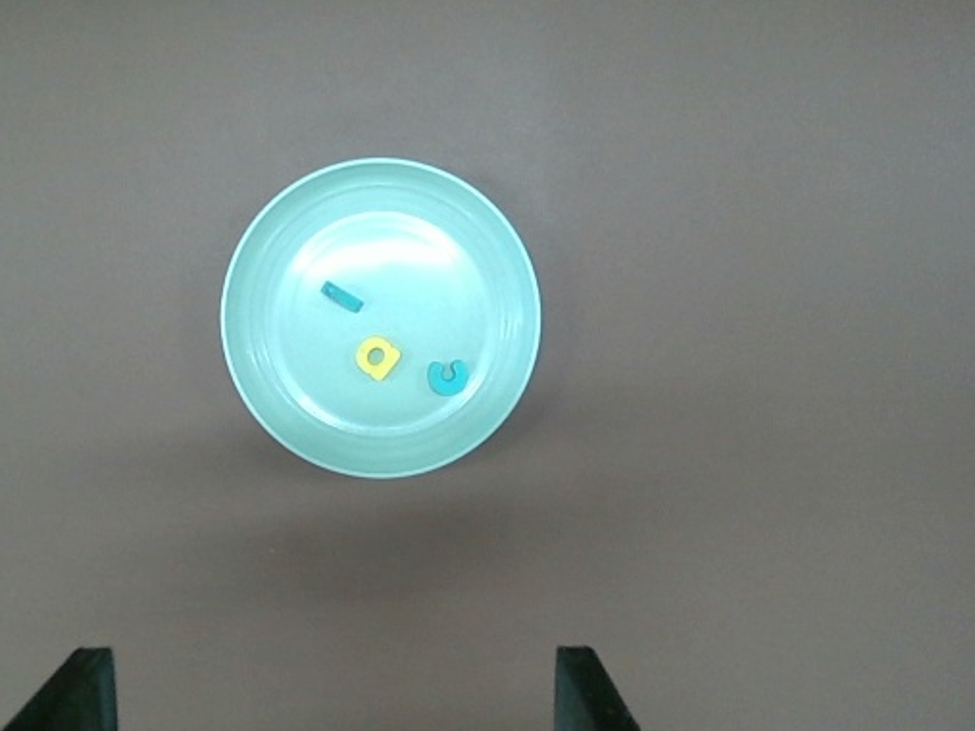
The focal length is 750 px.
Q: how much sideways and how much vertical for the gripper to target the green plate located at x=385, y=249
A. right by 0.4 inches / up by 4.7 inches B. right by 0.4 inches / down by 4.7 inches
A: A
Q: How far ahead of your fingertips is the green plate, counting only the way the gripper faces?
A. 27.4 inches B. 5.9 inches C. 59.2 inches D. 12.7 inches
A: D
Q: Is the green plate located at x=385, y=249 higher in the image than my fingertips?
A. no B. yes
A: B
